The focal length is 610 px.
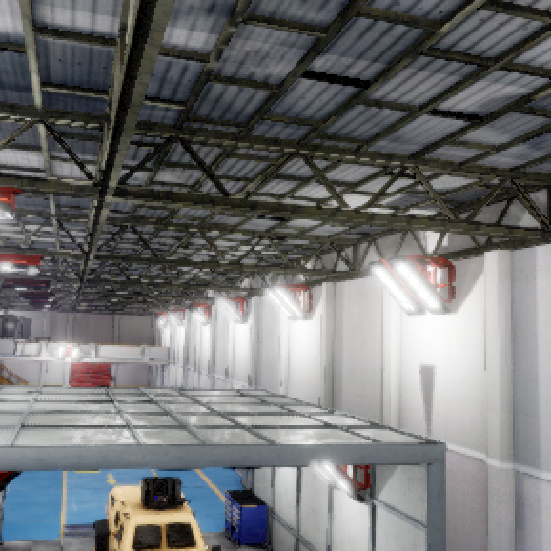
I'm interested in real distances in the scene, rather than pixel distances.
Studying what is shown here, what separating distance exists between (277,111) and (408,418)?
9241 millimetres

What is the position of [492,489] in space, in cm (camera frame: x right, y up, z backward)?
(394, -388, -1153)

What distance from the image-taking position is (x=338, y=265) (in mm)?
19250

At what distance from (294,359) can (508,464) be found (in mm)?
11471

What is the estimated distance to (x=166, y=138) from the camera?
8774mm

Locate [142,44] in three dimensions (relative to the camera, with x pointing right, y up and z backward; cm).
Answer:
(-87, 149, -385)

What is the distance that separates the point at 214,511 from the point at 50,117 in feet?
56.9

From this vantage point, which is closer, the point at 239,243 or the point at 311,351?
the point at 239,243

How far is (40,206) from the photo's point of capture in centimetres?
1472

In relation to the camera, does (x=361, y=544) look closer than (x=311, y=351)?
Yes

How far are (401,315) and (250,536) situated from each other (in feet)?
25.6

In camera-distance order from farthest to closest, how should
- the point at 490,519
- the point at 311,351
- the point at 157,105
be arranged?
the point at 311,351 → the point at 490,519 → the point at 157,105

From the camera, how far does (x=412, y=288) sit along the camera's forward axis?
13788mm

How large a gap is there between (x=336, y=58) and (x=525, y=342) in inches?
277

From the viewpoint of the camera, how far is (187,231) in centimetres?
1735

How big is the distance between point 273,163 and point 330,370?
33.2ft

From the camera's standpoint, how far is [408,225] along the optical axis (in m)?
9.77

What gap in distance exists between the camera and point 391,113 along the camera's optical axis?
811 cm

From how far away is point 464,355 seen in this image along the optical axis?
12.9 metres

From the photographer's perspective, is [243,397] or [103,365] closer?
[243,397]

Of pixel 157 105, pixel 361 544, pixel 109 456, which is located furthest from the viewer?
pixel 361 544

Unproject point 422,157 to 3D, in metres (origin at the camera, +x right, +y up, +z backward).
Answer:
(2.35, 1.93, -9.98)

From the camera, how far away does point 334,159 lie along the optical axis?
962 centimetres
